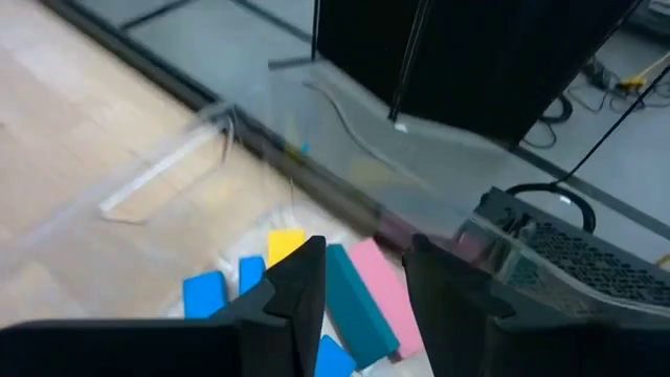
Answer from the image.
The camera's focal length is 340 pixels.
I want to know how far the surface at (383, 74) is from the camera. approximately 54.5 inches
I want to know how far the surface at (580, 54) is from the camera. approximately 41.2 inches
I want to know how far the surface at (134, 86) is from the camera. approximately 12.6 inches
I want to know how far the surface at (34, 23) is from the camera. approximately 14.0 inches
I want to know how far the surface at (221, 131) is from the camera. approximately 11.6 inches
I want to know how far the surface at (110, 175) is from the camera. approximately 10.4 inches
Now find how far the surface at (34, 23) is from the surface at (110, 175). approximately 9.3 inches
Say whether the surface at (208, 115) is located less than 20 inches from the camera that shot this. (Y/N) Y
